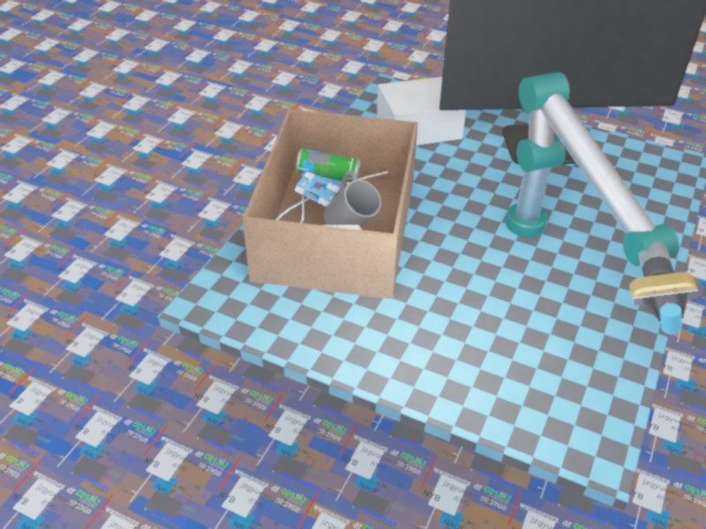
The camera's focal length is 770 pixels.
(1) Which object, the cylinder at pixel [671, 318] or the monitor at pixel [571, 43], has more distance to the camera?
Solution: The monitor lies farther out.
(2) The box at pixel [420, 109] or the can at pixel [326, 165]: which one is nearer the camera?
Solution: Going with the can.
(3) Measure the cylinder at pixel [671, 318] to the box at pixel [420, 109], straight line. Round it.
Solution: It's about 3 feet.
(4) Could you estimate how far the spot at [634, 272] is from the camera? Round it.
Solution: 5 feet, roughly.
(5) For this photo, is the spot at [436, 85] or the spot at [90, 41] closer to the camera?
Solution: It's the spot at [436, 85].
(6) Find which of the spot at [311, 214] and the spot at [281, 446] lies farther from the camera.
Solution: The spot at [281, 446] sits farther back.
